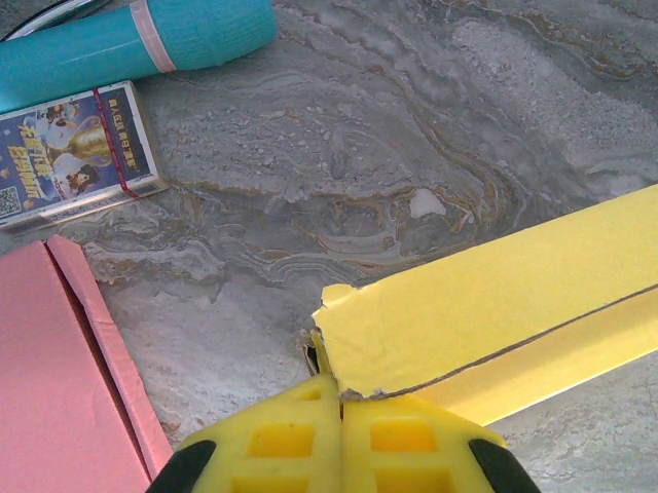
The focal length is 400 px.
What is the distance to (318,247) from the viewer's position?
0.761 ft

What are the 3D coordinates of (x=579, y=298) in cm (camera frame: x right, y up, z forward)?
(5.7, -1.2, 9.3)

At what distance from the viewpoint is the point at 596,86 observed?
0.872 feet

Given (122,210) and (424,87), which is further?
(424,87)

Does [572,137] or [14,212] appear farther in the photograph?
[572,137]

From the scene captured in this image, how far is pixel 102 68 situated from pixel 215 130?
0.210 ft

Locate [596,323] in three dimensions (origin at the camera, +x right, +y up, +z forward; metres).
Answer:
(0.060, -0.017, 0.091)

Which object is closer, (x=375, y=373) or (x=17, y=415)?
(x=375, y=373)

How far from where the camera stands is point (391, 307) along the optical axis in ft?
0.31

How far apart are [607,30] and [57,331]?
0.38 meters

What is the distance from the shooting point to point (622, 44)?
0.895ft

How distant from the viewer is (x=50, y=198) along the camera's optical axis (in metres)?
0.20

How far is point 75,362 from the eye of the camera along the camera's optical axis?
0.18 m

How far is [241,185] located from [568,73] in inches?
8.91

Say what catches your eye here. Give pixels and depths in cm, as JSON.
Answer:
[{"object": "smooth teal cylinder", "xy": [154, 41], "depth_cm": 20.6}, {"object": "small printed card pack", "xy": [71, 149], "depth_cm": 21.0}, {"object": "flat pink card sheet", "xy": [57, 380], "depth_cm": 18.0}]

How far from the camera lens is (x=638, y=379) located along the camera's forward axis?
0.24m

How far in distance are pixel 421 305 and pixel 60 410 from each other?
0.577 feet

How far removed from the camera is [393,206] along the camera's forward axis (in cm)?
24.0
